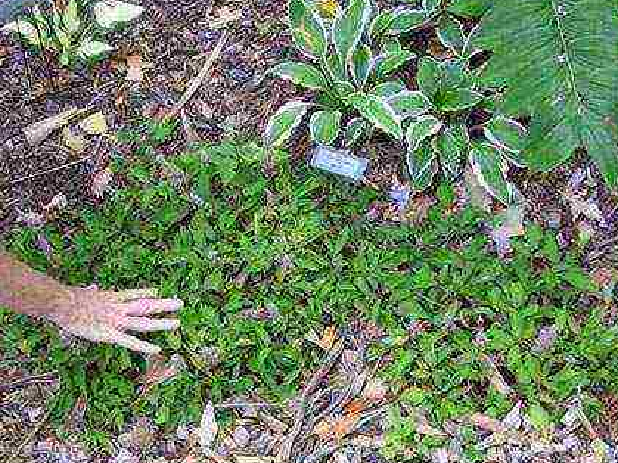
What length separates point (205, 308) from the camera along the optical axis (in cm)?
264

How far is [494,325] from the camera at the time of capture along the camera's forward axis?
2.61 m

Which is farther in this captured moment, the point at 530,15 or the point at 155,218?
the point at 155,218

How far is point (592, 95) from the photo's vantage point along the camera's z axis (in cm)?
218

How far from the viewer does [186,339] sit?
103 inches

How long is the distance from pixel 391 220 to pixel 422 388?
0.51m

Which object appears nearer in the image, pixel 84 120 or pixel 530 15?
pixel 530 15

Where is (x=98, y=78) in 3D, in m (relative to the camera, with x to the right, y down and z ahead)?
(-0.69, -0.50, 3.14)

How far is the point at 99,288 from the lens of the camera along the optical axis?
8.72 feet

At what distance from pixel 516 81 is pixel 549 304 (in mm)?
703

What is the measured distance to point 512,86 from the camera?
2.22 m

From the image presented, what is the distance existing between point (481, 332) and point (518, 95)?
0.72 meters

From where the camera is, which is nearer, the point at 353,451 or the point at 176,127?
the point at 353,451

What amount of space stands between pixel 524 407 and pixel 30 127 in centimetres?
173

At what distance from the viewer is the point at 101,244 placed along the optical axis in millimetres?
2749

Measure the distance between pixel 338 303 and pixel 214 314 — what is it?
0.34 metres

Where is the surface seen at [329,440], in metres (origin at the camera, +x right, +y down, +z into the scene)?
(0.05, 0.55, 2.56)

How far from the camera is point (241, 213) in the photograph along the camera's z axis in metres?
2.80

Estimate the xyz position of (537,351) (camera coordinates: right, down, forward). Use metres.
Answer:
(0.60, 0.32, 2.58)

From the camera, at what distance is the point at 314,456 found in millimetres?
2544

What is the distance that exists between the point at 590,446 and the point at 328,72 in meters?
1.29
